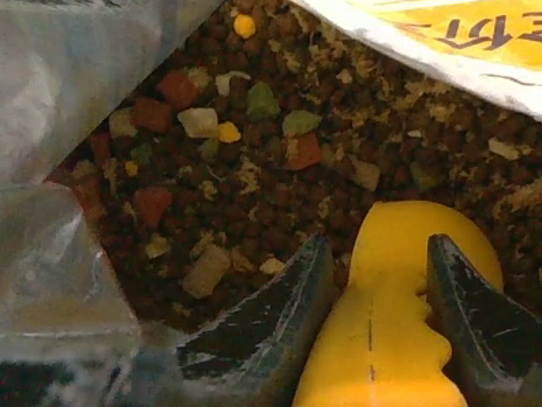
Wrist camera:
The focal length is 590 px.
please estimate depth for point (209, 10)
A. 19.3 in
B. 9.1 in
B
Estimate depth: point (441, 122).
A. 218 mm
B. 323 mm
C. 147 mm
A
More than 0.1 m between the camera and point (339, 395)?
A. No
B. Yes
A
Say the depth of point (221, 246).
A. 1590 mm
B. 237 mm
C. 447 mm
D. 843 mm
B
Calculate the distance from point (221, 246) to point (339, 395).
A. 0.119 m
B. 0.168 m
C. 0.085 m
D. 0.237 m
B
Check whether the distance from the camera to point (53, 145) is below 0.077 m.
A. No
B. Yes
A
